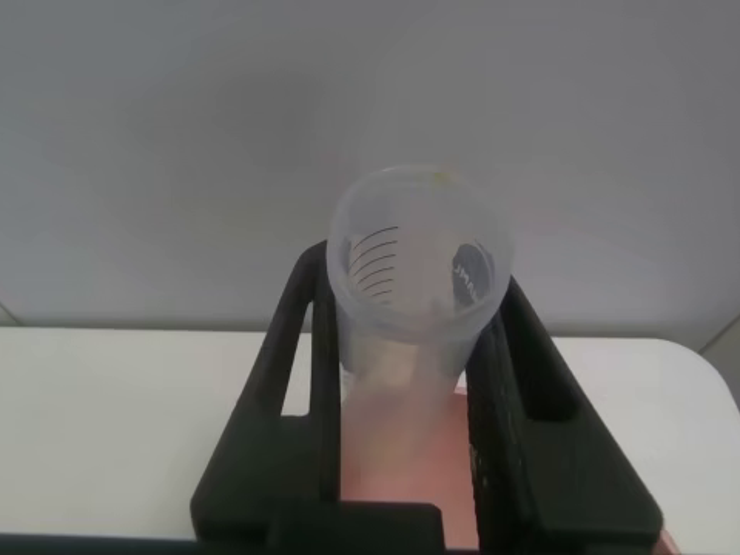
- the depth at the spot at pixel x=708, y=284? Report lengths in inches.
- 10 inches
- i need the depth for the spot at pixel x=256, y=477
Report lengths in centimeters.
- 7 centimeters
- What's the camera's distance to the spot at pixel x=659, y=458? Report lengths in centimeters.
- 24 centimeters
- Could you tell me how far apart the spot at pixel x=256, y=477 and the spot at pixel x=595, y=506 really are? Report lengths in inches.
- 2 inches
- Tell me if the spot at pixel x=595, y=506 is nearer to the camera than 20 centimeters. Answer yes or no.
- yes
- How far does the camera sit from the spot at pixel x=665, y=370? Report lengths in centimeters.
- 27 centimeters
